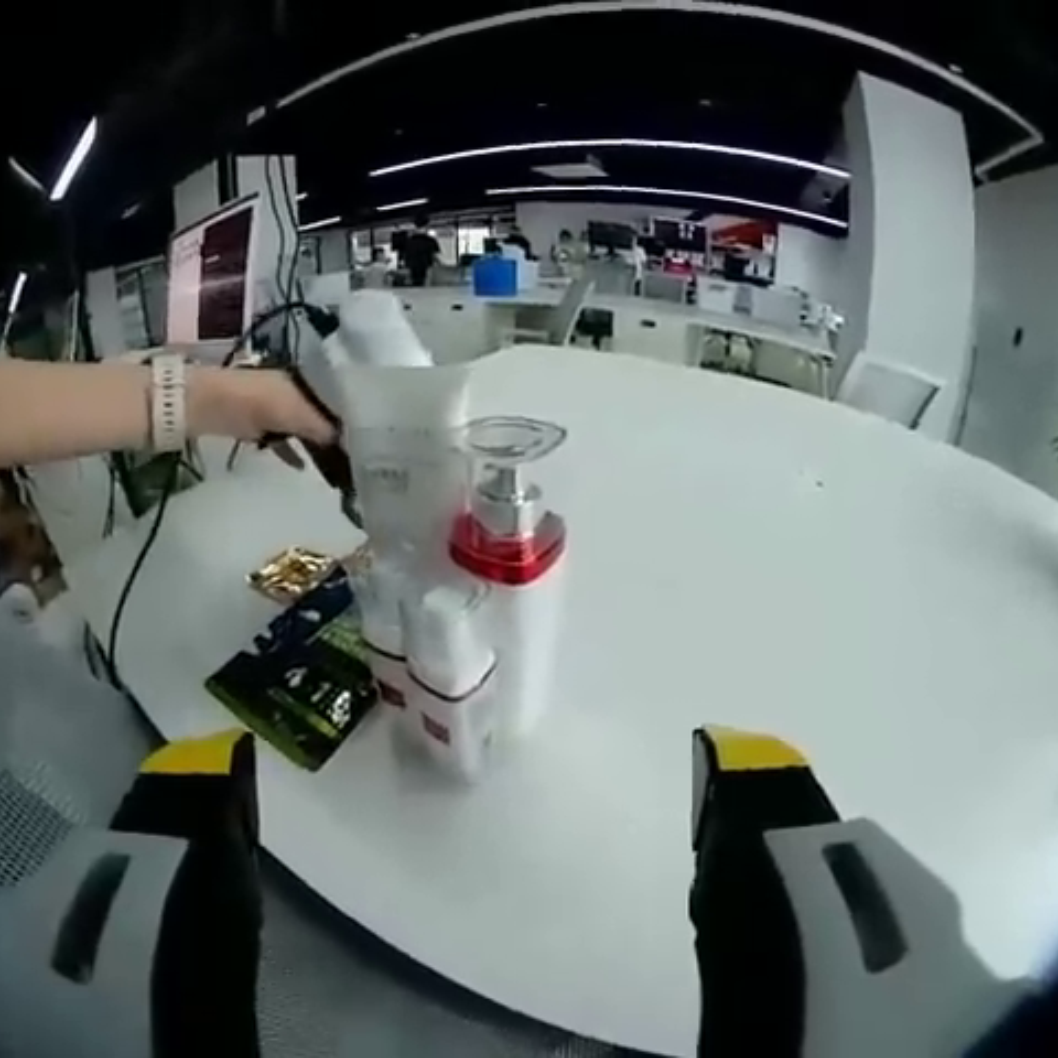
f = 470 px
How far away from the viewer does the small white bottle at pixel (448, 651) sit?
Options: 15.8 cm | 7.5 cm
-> 15.8 cm
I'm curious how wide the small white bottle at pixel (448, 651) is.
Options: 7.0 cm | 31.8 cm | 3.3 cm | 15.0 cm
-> 3.3 cm
